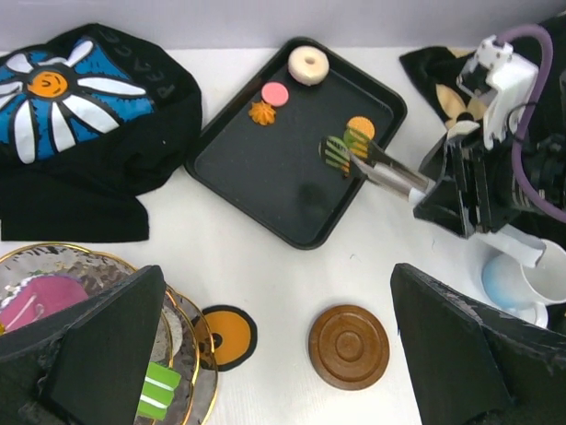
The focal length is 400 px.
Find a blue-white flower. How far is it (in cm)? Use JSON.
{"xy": [52, 101], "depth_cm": 48.0}
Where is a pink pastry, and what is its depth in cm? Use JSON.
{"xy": [47, 294], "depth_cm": 24.0}
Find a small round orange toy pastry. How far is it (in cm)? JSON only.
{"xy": [260, 112], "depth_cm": 63.3}
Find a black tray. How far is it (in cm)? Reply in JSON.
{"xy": [255, 161], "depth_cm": 60.6}
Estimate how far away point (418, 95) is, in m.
0.720
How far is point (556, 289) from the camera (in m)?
0.533
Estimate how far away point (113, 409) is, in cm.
10.3
